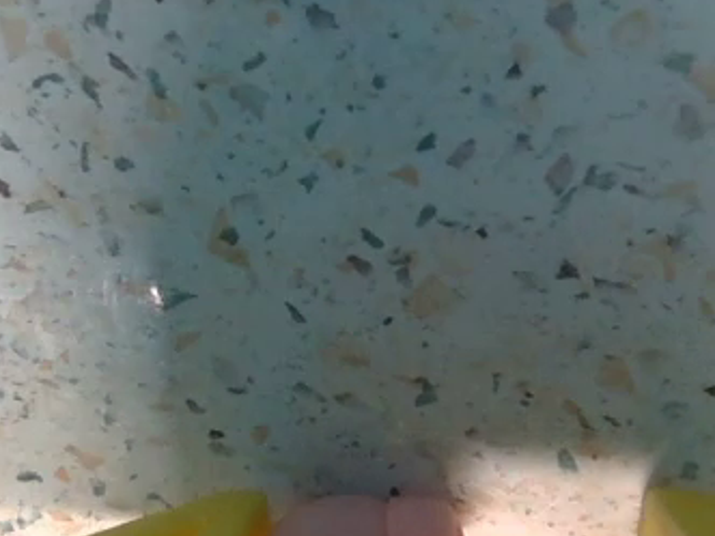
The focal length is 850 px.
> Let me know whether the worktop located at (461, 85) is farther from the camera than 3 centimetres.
yes
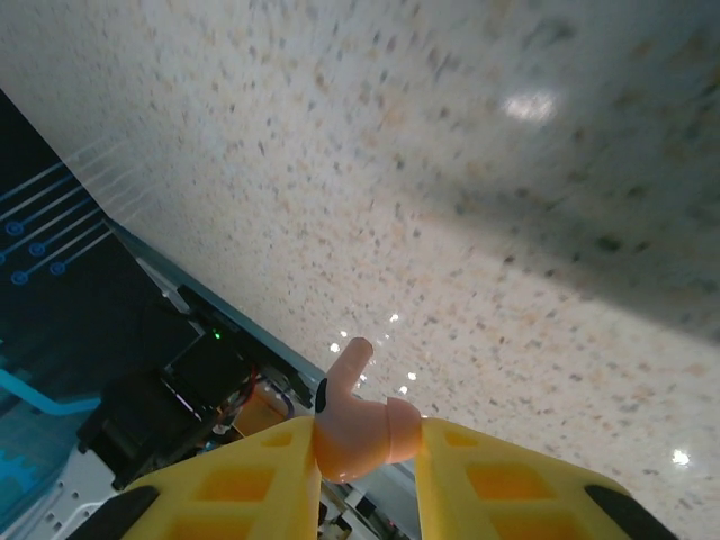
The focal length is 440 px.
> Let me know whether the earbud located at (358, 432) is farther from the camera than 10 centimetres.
no
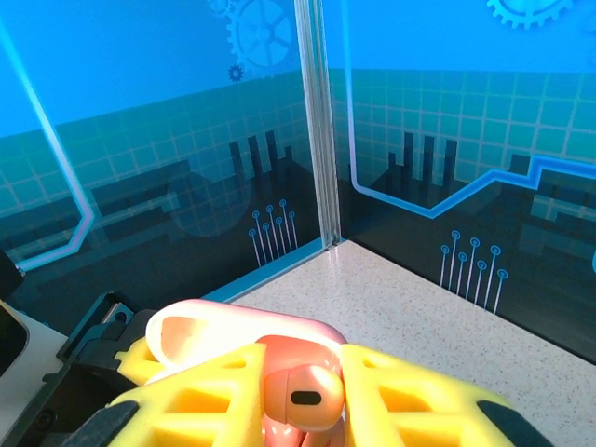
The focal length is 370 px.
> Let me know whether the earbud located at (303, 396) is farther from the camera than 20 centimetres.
no
